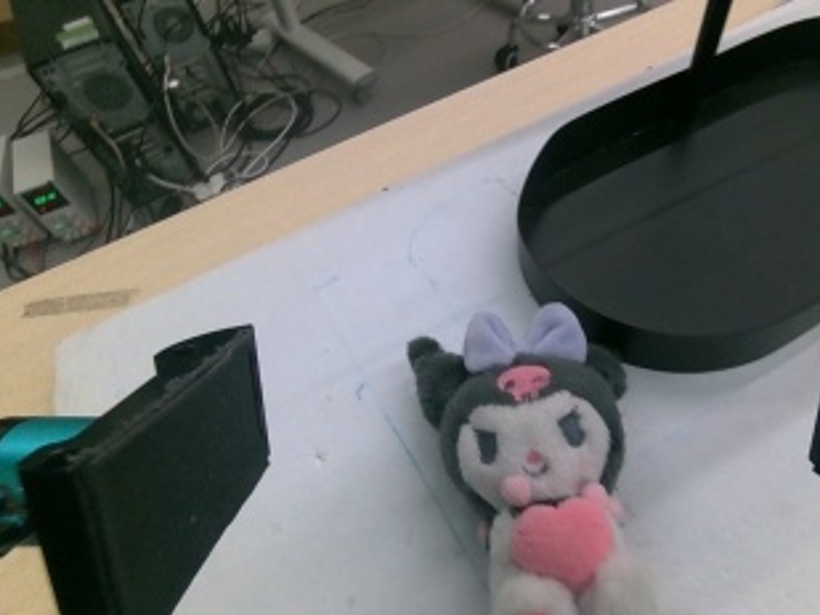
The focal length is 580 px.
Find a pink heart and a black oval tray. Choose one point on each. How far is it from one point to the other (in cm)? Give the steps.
Pink heart: at (563, 534), depth ≈ 16.5 cm
Black oval tray: at (731, 197), depth ≈ 31.0 cm
Gap across the image ≈ 16.9 cm
Depth gap = 31.0 - 16.5 = 14.5 cm
Total distance = sqrt(gap across the image^2 + depth gap^2) = sqrt(16.9^2 + 14.5^2) = 22.3 cm
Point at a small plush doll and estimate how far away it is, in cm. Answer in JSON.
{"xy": [516, 398], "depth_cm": 19.4}
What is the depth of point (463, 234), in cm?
31.3
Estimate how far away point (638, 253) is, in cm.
29.3
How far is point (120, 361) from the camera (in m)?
0.284
